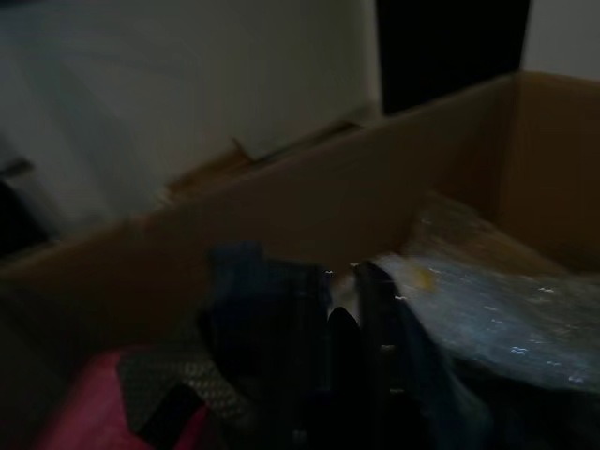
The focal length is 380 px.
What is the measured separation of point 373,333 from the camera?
0.07 metres

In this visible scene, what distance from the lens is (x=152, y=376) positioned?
3.59 inches

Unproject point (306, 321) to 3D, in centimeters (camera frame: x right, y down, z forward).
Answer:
(0.0, 2.0, 7.6)

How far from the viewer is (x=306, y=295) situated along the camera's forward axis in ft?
0.28

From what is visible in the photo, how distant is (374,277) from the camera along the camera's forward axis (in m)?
0.09

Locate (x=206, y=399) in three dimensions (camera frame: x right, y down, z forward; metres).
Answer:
(-0.022, 0.040, 0.086)

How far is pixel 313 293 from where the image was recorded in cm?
8.5

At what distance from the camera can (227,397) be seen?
0.267 feet

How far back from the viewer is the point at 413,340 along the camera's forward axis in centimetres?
7.1

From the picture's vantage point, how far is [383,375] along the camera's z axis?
0.06m

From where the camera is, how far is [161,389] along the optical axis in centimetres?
8.9
